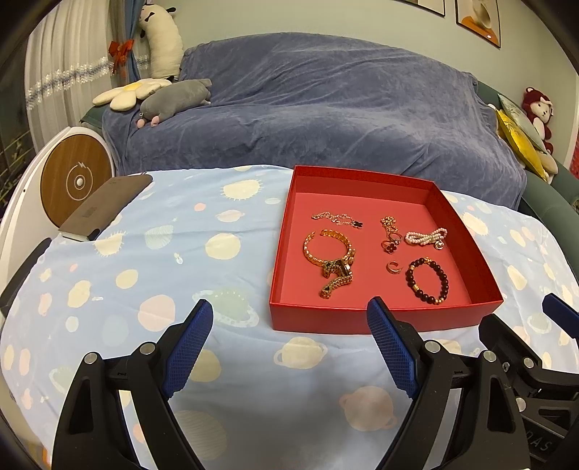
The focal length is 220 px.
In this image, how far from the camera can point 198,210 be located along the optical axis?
1.072ft

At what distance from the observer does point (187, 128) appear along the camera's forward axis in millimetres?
794

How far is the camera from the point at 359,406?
14.0 cm

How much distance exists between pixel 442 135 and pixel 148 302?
1.17 m

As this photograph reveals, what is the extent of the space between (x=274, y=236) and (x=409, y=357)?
23.5cm

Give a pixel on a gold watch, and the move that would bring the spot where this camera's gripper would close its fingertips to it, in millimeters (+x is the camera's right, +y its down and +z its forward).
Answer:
[344,269], offset (56, -7, 96)

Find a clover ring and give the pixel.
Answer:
[391,243]

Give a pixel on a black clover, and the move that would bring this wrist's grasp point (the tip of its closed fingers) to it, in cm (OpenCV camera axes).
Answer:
(338,219), offset (6.9, -6.9, 18.4)

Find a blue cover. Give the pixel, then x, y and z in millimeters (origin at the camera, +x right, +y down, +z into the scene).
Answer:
(326, 109), at (161, -608, 879)

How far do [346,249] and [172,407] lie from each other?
0.839 ft

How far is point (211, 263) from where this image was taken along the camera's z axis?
0.25m

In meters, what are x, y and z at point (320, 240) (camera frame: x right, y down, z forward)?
(0.037, -0.003, 0.282)

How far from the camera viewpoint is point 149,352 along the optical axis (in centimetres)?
6.4

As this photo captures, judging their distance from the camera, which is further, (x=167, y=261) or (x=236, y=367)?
(x=167, y=261)

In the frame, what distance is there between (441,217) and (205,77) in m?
1.52

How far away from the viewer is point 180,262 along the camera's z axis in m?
0.25

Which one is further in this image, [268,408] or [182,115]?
[182,115]

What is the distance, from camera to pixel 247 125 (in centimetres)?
78.1

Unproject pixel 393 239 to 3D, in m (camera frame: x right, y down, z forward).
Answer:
(0.138, -0.004, 0.279)

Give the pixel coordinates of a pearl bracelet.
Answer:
[425,237]

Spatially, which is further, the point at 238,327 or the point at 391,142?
the point at 391,142

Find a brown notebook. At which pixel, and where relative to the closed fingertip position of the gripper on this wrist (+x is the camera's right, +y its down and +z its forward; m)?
[105, 206], offset (-0.360, -0.106, 0.191)

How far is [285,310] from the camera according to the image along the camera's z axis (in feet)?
0.55
